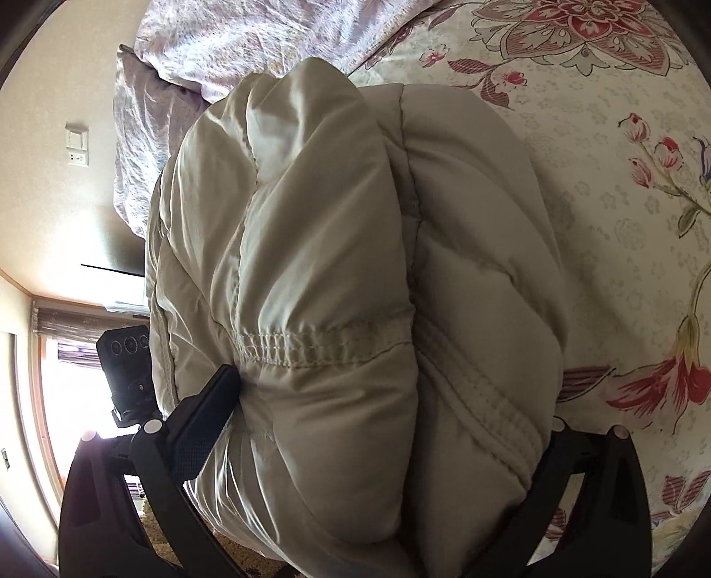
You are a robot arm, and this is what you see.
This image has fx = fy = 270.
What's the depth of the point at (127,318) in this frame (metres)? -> It's 2.569m away.
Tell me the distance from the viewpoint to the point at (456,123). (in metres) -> Approximately 0.074m.
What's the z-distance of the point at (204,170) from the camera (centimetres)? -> It's 10.0cm away.
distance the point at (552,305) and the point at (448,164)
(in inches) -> They're about 2.0in apart.
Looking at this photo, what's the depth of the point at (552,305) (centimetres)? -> About 6.1cm from the camera.
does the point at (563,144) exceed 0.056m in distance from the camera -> Yes.
